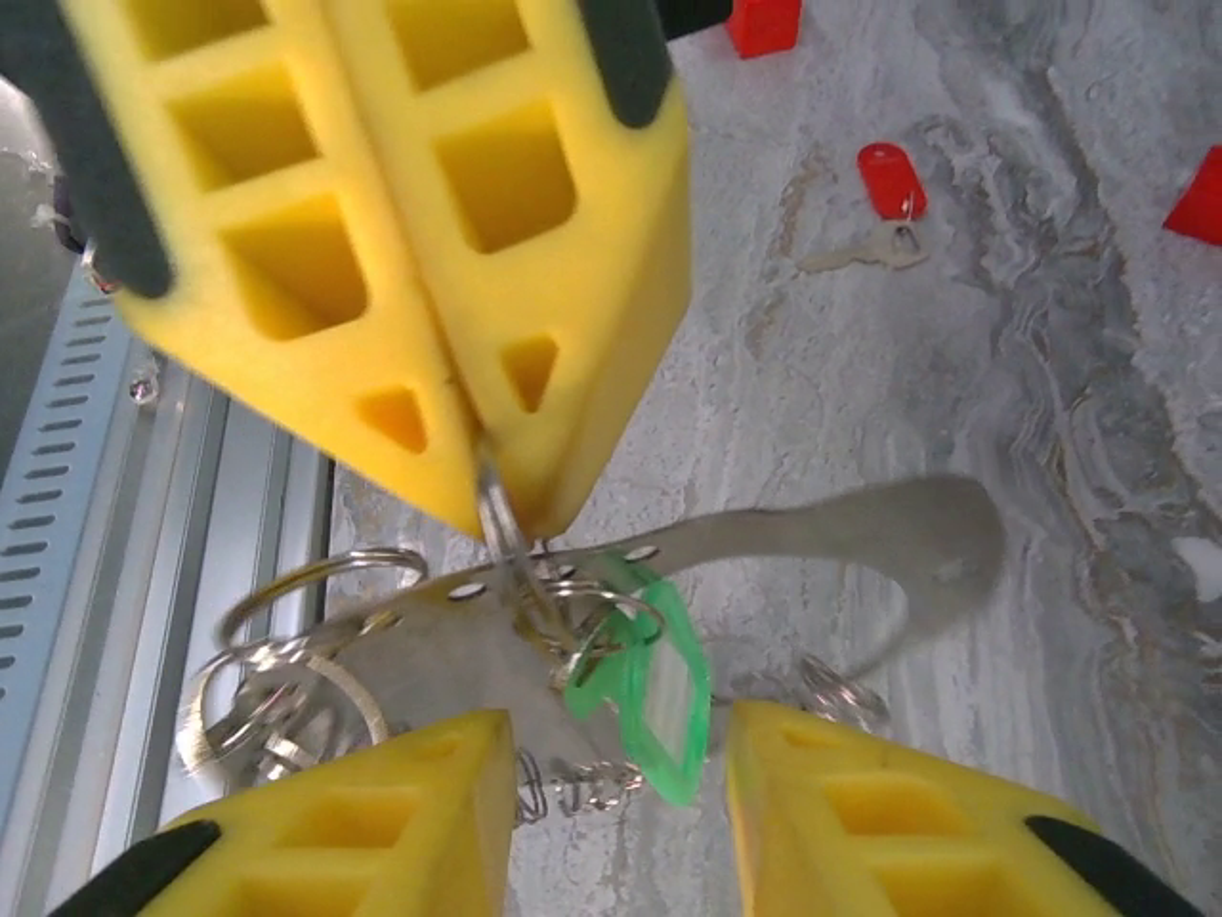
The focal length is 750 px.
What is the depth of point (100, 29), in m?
0.059
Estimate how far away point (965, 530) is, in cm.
25.0
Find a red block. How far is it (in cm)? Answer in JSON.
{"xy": [760, 27], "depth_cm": 36.5}
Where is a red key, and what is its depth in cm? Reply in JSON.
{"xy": [898, 195], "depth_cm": 32.0}
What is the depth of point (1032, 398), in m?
0.271
